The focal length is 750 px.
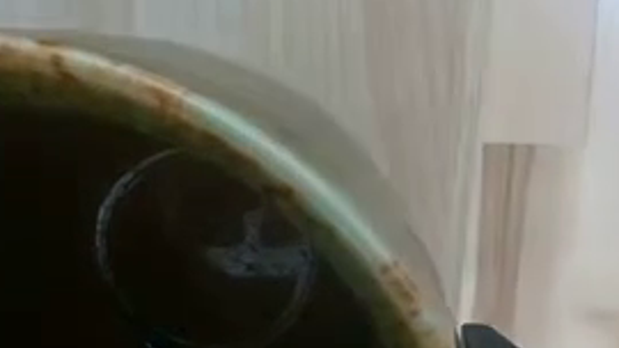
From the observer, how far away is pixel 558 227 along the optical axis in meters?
0.331

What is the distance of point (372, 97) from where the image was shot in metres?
0.190

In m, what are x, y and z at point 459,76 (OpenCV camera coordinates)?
(0.038, -0.024, 0.186)

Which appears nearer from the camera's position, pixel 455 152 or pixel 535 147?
pixel 455 152

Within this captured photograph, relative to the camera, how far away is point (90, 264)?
6.74 inches

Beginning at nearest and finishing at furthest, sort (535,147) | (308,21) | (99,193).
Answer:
(99,193) < (308,21) < (535,147)

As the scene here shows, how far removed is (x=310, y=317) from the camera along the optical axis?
17.9 centimetres

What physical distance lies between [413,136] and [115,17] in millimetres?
83

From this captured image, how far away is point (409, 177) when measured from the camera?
19.2 centimetres

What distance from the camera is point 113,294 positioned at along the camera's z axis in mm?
176

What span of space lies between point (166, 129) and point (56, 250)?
100 millimetres

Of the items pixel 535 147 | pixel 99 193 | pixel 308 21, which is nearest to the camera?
pixel 99 193

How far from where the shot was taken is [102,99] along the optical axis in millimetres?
70

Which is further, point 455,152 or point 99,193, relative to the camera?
point 455,152

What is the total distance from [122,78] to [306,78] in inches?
4.96

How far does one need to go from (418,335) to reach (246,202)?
0.360 feet

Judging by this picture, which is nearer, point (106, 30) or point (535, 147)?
point (106, 30)

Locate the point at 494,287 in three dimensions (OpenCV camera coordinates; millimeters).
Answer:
(86, 53, 341)

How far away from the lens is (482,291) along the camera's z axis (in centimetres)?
34.2

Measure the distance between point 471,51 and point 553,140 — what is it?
0.156 metres

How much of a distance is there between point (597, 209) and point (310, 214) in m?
0.288

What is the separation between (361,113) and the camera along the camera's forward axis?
19.1cm

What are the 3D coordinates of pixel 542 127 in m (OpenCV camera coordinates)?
(0.102, -0.020, 0.325)
